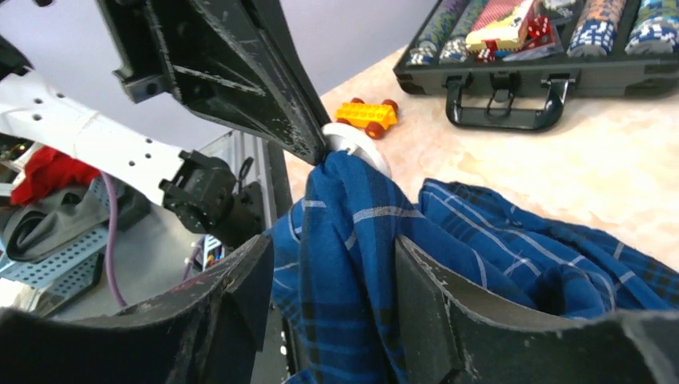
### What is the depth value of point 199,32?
6.0 in

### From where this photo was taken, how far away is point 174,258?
22.8 in

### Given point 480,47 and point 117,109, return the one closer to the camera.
point 480,47

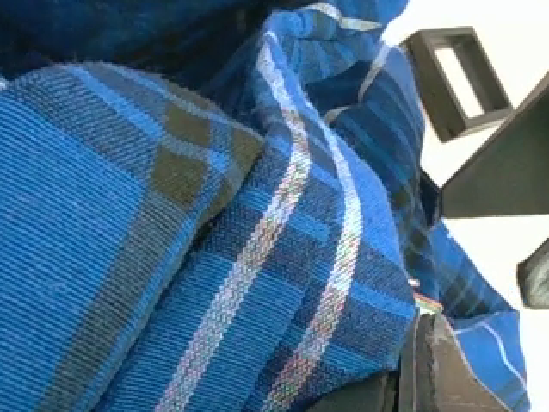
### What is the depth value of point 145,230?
3.5 in

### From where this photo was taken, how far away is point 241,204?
3.8 in

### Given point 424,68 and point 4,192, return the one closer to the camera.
point 4,192

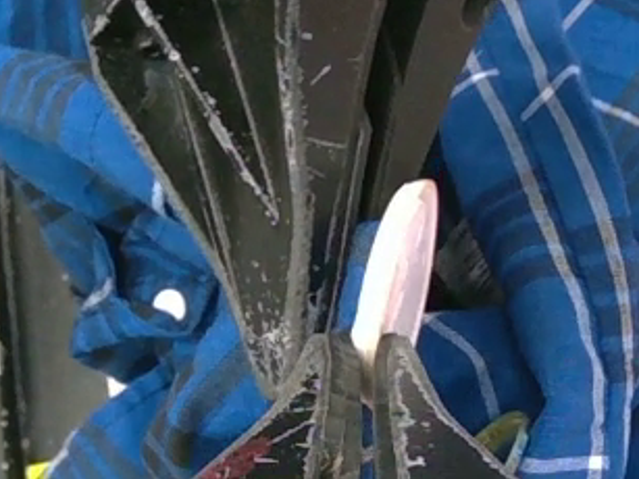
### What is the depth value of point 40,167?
10.9 in

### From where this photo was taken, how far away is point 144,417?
10.6 in

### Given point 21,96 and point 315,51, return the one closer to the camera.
point 315,51

